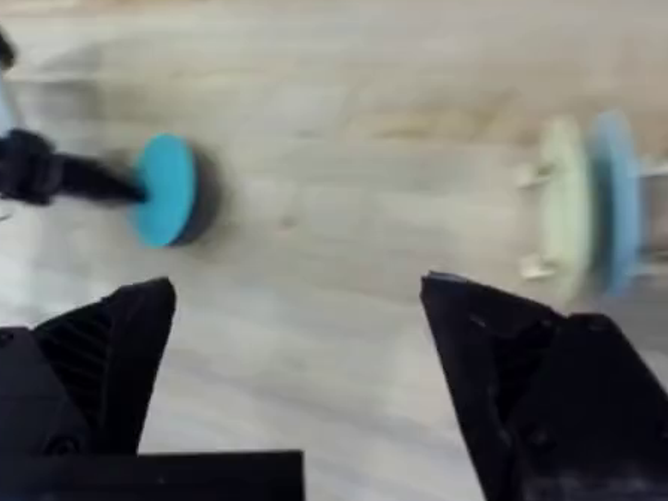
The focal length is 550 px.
[INFO] point column 379, row 245 z distance from camera: 463 millimeters
[INFO] point column 559, row 275-to-point column 290, row 97 depth gap: 141 millimeters
[INFO] point column 431, row 93 distance to camera: 456 millimeters
[INFO] point column 559, row 275 / point column 369, row 315 distance: 157 millimeters
[INFO] camera depth of point column 369, row 315: 463 millimeters
[INFO] distance camera to point column 482, row 264: 430 millimeters
